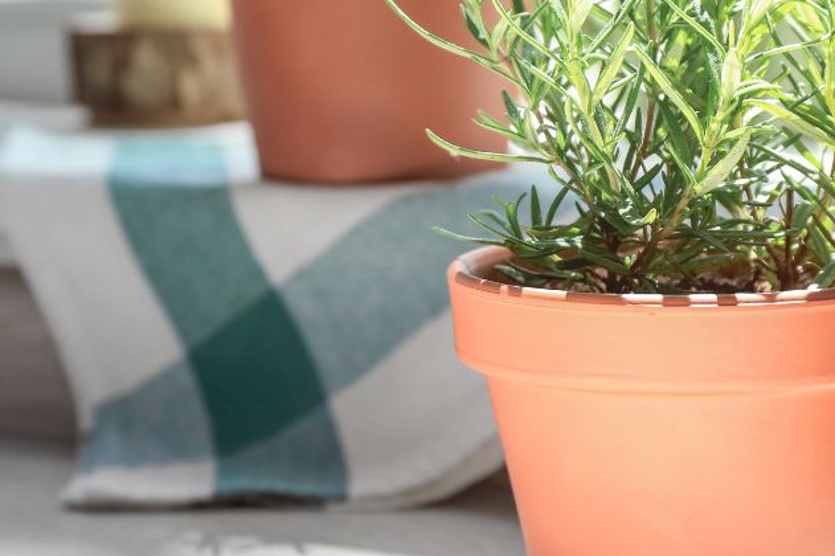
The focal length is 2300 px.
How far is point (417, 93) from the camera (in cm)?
82.9
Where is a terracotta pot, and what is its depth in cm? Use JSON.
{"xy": [699, 465], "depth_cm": 61.4}
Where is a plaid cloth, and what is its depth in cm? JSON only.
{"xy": [244, 321], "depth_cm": 84.1}
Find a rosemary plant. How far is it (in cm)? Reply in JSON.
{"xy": [683, 53], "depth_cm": 63.7}
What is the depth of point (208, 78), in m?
1.047
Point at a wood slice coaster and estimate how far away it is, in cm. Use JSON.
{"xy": [154, 74], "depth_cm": 103.8}
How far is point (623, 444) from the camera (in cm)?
61.6
